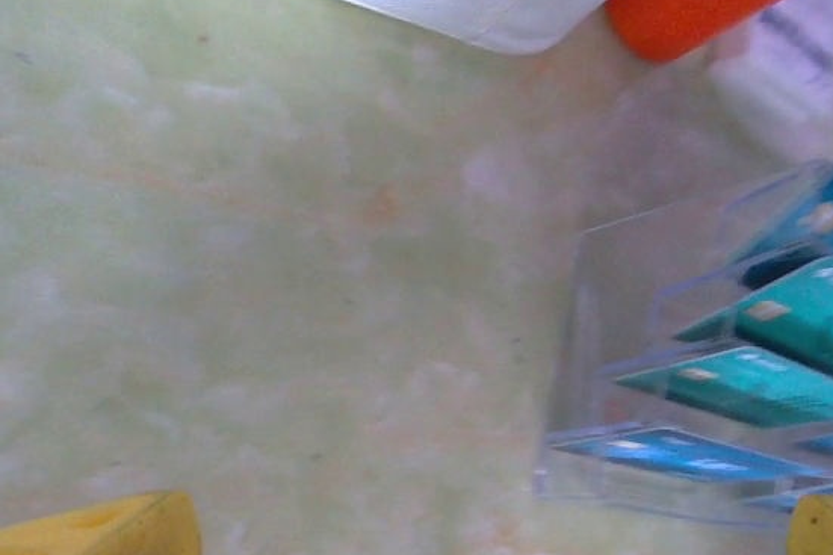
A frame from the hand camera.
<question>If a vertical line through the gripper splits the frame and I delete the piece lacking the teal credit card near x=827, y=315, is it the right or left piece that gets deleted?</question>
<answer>Left</answer>
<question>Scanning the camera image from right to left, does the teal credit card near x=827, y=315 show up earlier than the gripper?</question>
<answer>Yes</answer>
